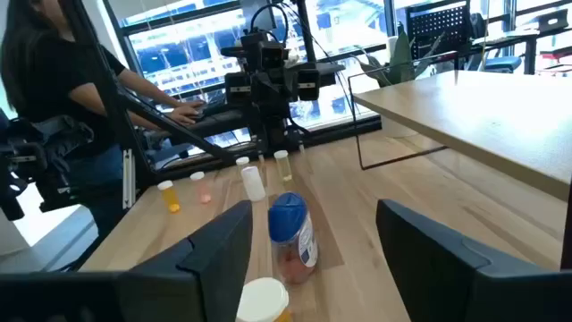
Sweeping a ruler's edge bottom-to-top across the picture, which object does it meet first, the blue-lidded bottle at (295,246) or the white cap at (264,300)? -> the white cap
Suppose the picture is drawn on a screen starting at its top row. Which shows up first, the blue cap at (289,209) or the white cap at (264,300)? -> the blue cap
